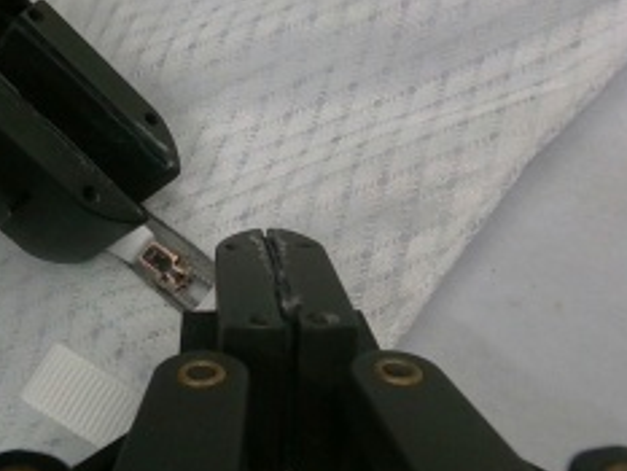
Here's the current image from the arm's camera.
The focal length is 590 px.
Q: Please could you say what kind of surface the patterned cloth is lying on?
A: It is lying on a plain, pale, smooth-looking surface.
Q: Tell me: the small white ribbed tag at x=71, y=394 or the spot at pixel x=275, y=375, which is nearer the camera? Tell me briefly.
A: The spot at pixel x=275, y=375.
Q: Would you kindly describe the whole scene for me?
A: Two black robotic grippers are close together, one coming in from the upper left and the other from the bottom of the view. Between them is a small greyish piece with a copper-coloured pattern on it. Behind them are a white textured cloth and a plain pale surface, with a white ribbed strip at the lower left.
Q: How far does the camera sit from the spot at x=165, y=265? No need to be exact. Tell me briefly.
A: I'd say 12 cm.
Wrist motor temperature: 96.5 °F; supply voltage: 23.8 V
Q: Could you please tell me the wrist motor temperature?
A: 96.5 °F
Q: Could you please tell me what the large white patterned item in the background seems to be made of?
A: It seems to be made of a thin woven or knitted fabric.
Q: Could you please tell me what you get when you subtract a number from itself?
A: Subtracting any number from itself always gives zero.
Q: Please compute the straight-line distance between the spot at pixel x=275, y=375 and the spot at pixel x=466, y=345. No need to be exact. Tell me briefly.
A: 5 cm
